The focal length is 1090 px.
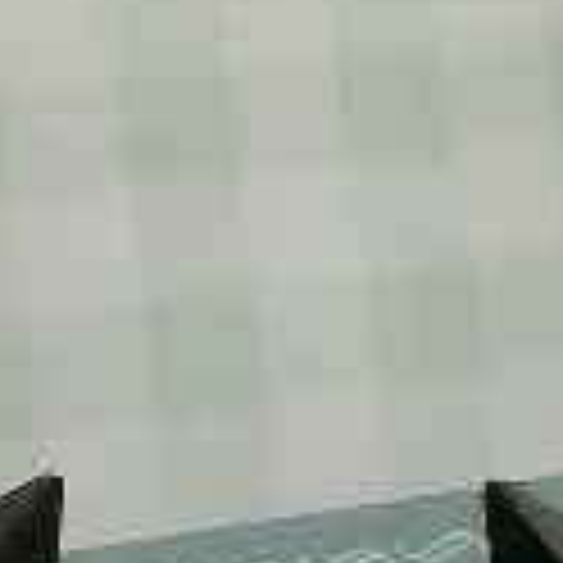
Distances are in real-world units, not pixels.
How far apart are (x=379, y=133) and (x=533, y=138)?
0.187 feet

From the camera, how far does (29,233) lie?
0.37 meters

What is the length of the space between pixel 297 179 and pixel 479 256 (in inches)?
2.77

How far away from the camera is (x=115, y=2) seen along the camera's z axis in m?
0.38

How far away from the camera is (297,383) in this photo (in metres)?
0.38

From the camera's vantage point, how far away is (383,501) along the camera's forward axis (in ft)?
1.24

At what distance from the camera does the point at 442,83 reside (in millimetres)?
395

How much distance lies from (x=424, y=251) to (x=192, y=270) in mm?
82

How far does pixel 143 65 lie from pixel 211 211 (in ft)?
0.18

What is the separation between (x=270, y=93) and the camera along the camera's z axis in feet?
1.27

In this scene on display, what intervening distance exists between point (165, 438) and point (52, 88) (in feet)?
0.41

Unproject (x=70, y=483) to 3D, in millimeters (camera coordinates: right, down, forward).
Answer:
(-71, 68, 362)

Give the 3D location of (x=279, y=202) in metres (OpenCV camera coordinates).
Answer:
(-0.001, -0.028, 0.383)

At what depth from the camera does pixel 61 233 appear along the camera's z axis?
37.1 cm

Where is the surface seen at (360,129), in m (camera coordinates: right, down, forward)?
(0.028, -0.054, 0.389)

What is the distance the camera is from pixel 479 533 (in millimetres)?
378

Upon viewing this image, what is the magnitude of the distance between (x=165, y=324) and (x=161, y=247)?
1.05 inches

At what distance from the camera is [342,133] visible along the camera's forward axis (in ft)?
1.27
